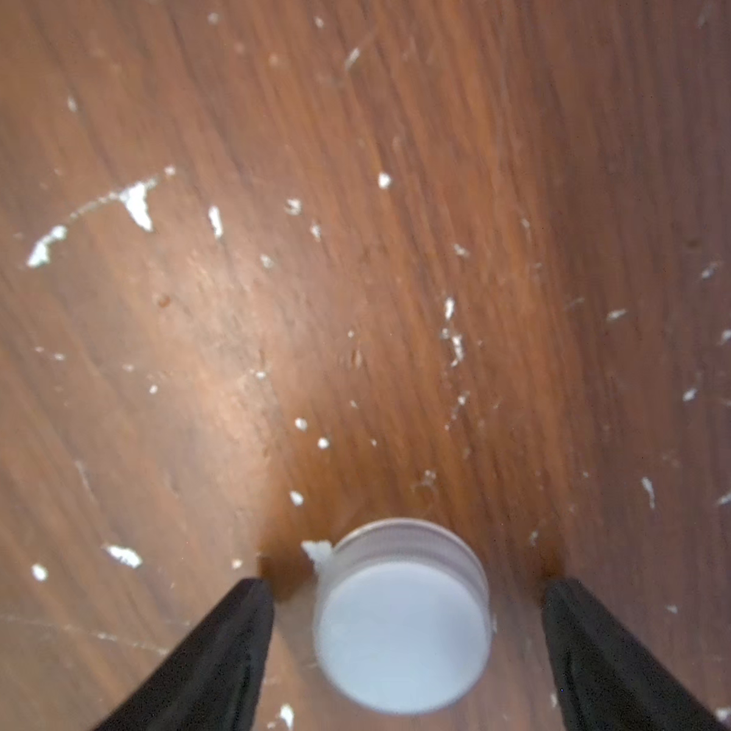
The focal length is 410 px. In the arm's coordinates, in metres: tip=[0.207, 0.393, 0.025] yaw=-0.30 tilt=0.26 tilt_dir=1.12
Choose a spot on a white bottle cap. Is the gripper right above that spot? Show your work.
White bottle cap: pixel (400, 615)
Where the gripper would land: (393, 601)
Error right in the image ≈ 0.001 m
Error up in the image ≈ 0.003 m
Image right, in the arm's axes = (cos(yaw), sin(yaw)) = (cos(-0.30), sin(-0.30)) = (0.955, -0.296)
Image up, in the arm's axes = (-sin(yaw), cos(yaw)) = (0.296, 0.955)
Move = error right × image right + error up × image up = 0.001 × (0.955, -0.296) + 0.003 × (0.296, 0.955) = (0.002, 0.003) m
New position = tip + move = (0.207, 0.393) + (0.002, 0.003) = (0.209, 0.396) m
Length of the move = √(0.002² + 0.003²) = 0.004 m
Lined up (within 0.02 m)? 0.004 < 0.02, so yes
